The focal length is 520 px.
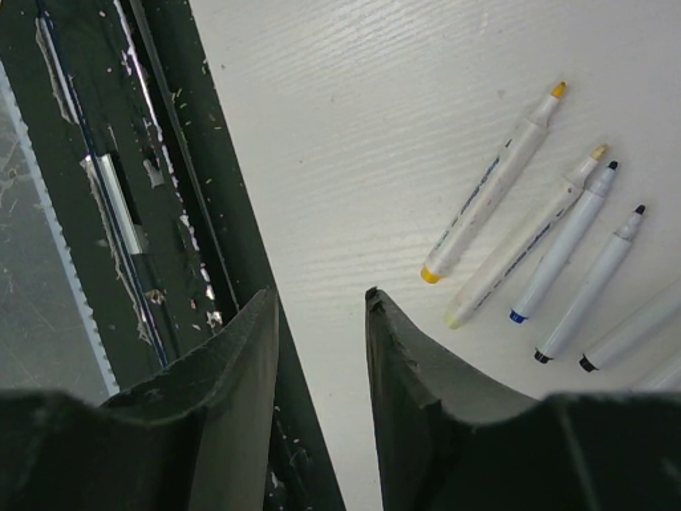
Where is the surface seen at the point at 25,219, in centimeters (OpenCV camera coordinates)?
(-23.8, -2.7, 38.2)

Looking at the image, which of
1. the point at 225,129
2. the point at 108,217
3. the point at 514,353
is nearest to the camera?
the point at 514,353

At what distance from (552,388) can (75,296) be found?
1.080ft

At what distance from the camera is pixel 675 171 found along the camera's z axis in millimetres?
220

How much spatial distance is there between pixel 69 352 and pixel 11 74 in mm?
210

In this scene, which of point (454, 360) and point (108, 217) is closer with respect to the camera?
point (454, 360)

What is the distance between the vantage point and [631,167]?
8.91 inches

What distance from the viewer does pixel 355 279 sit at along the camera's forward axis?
293mm

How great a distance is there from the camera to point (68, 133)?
344 mm

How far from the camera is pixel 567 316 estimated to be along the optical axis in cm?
24.8

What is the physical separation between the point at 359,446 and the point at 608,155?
0.213 meters

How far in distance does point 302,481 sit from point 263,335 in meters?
0.287

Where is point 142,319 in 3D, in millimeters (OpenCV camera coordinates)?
(-138, 44, 359)

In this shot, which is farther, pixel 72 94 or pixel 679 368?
pixel 72 94

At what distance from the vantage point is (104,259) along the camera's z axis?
36.0 centimetres

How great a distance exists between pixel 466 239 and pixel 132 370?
0.260 m

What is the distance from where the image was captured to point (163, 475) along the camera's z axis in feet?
0.174

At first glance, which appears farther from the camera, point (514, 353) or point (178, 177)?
point (178, 177)

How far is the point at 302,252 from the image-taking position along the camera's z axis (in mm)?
302

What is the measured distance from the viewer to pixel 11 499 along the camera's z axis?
31 mm

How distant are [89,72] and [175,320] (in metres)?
0.172

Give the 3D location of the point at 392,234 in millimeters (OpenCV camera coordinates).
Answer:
(27, -11, 277)

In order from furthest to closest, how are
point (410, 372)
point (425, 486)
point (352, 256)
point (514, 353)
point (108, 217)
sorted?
point (108, 217)
point (352, 256)
point (514, 353)
point (410, 372)
point (425, 486)
